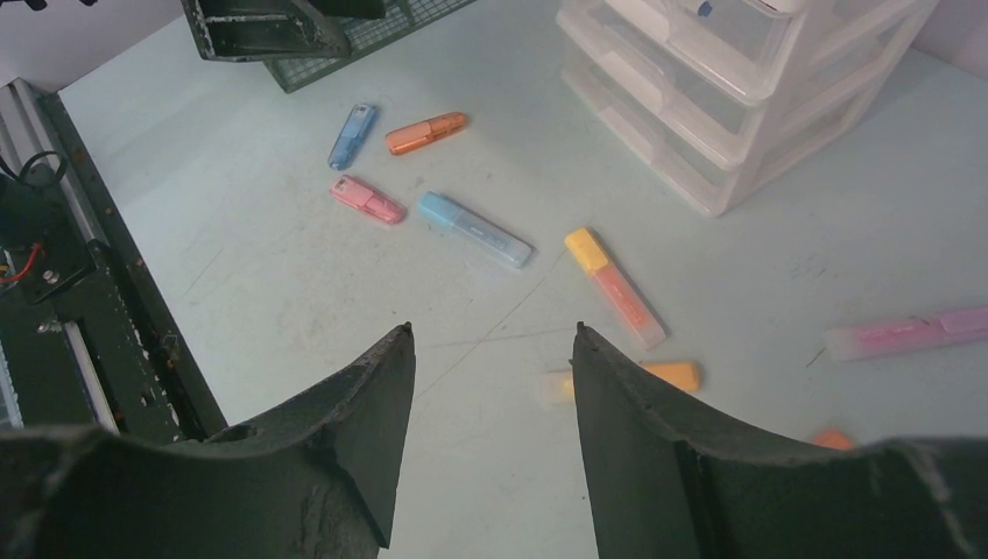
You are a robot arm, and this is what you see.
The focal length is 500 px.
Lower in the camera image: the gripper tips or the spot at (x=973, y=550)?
the spot at (x=973, y=550)

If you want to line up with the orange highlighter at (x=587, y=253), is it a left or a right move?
right

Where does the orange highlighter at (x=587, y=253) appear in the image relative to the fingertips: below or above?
above

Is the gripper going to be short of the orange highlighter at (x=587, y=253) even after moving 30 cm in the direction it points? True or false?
false

